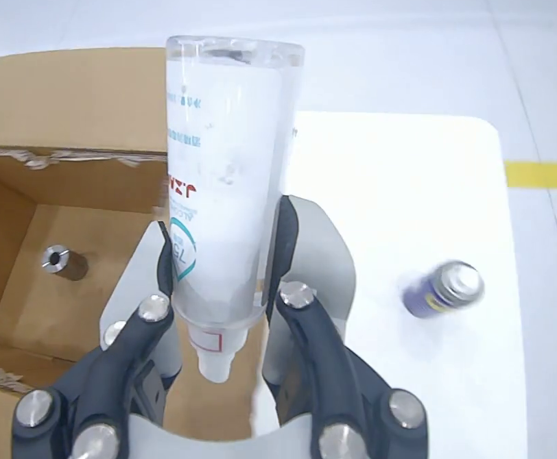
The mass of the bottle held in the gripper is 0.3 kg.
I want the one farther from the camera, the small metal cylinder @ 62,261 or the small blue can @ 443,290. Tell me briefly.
Looks like the small metal cylinder.
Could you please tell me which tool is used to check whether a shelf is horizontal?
A spirit level.
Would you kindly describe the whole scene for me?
The view looks down past a gripper that is grasping a transparent bottle with its narrow end pointing downwards. On the left is an open cardboard box with a small metal cylinder inside, and on the right a small purple-blue container with a silvery top is on a white table. A pale floor with a yellow strip is visible beyond the table.
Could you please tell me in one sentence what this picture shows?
A two-fingered gripper is holding a clear bottle upside down above a white table and an open cardboard box.
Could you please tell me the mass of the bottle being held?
The bottle's mass is 0.3 kg.
